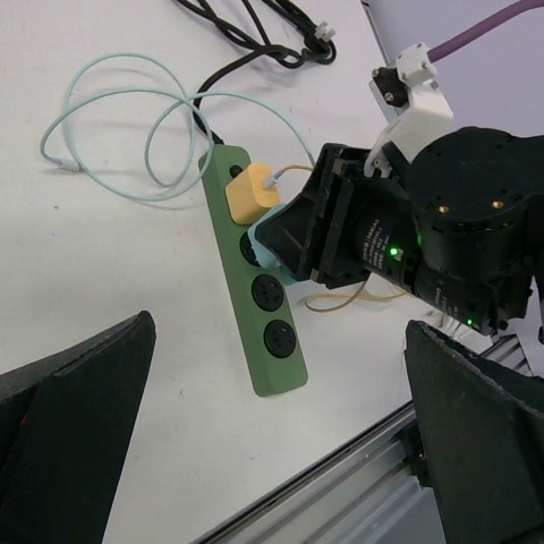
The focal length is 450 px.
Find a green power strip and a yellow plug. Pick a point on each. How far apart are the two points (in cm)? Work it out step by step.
Green power strip: pixel (277, 365), depth ≈ 40.6 cm
Yellow plug: pixel (251, 201), depth ≈ 39.5 cm
Gap across the image ≈ 15.0 cm
Depth gap = 40.6 - 39.5 = 1.1 cm
Straight-line distance = √(gap across the image² + depth gap²) = √(15.0² + 1.1²) = 15.0 cm
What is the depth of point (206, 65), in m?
0.50
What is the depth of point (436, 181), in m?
0.20
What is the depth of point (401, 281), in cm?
28.3
